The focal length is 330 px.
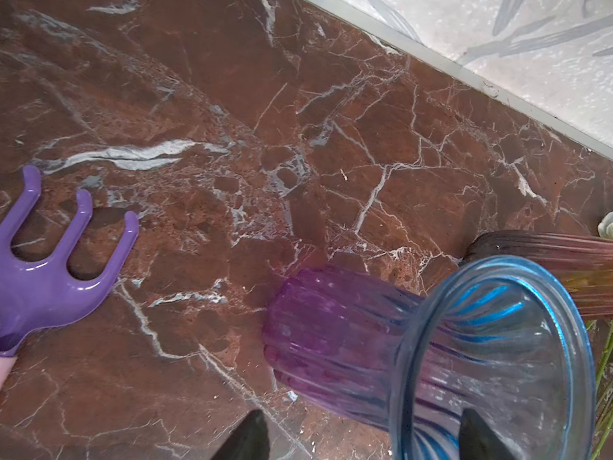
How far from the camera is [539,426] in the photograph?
12.6 centimetres

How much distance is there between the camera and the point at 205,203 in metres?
0.30

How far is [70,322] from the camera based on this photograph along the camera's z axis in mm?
256

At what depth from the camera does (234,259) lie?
301 millimetres

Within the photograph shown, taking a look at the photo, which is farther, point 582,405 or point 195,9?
point 195,9

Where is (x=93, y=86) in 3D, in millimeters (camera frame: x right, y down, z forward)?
(-157, -102, 285)

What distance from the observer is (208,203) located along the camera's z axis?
30.0cm

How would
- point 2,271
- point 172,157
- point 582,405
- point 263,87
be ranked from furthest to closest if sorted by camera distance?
point 263,87
point 172,157
point 2,271
point 582,405

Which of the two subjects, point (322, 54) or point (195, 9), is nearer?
point (195, 9)

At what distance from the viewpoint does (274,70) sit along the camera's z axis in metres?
0.33

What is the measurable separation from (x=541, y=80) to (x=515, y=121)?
0.07 meters

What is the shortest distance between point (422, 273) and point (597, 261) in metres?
0.16

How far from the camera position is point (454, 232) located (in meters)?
0.38

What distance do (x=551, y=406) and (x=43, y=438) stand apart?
1.025ft

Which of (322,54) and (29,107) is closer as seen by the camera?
(29,107)

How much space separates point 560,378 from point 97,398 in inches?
11.63

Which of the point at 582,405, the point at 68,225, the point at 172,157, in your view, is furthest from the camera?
the point at 172,157

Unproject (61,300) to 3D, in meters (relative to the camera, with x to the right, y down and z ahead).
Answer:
(-0.163, 0.046, 0.256)

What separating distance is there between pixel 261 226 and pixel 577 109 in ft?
1.72

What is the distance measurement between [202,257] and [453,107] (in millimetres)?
337

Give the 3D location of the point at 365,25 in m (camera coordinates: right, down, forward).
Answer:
(0.069, -0.217, 0.373)

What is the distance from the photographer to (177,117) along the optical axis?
30.0cm

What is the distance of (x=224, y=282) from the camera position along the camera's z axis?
296 millimetres
